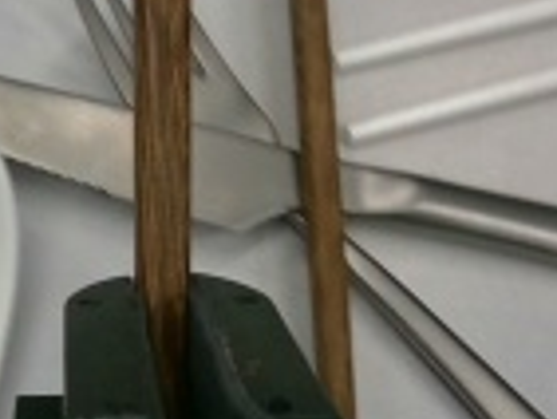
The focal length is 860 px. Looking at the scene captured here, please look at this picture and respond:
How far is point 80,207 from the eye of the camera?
167 millimetres

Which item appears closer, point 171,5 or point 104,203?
point 171,5

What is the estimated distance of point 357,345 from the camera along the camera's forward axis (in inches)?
6.83

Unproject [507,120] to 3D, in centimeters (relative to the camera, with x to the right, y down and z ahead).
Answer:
(4.7, -1.8, 20.2)

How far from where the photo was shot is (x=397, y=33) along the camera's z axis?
202mm

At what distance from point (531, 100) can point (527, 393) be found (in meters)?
0.065

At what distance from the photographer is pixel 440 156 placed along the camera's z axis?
0.637ft

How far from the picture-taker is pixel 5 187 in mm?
147

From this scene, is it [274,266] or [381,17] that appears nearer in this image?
[274,266]

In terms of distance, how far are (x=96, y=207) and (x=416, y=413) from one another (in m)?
0.074

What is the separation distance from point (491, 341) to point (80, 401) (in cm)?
12.1

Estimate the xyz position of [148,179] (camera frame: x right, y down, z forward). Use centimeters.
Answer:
(-1.4, -0.3, 9.3)

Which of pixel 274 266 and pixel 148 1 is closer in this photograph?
pixel 148 1

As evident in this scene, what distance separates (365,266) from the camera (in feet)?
0.575

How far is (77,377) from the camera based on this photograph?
8.0 cm

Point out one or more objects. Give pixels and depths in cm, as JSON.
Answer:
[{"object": "fork", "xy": [223, 96], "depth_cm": 18.2}, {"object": "brown chopstick", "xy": [163, 53], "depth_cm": 9.2}, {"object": "knife", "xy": [84, 140], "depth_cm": 16.5}]

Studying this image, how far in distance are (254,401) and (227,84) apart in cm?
11.5

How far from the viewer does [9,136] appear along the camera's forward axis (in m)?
0.160
